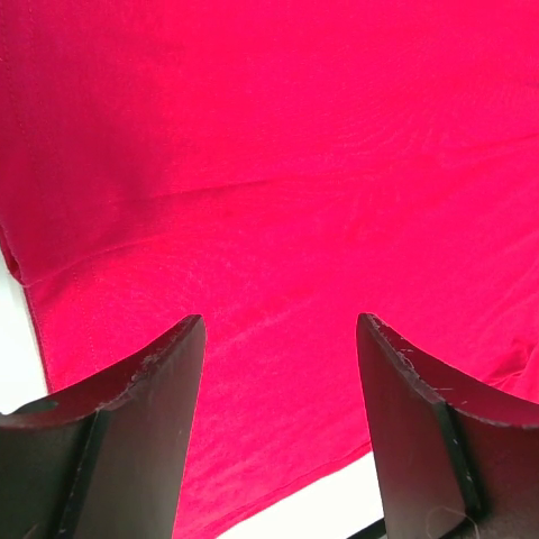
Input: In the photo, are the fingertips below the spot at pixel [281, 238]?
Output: Yes.
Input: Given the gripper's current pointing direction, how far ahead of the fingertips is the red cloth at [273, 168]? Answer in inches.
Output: That'd be 2.5 in.
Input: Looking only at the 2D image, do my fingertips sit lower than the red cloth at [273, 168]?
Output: Yes.
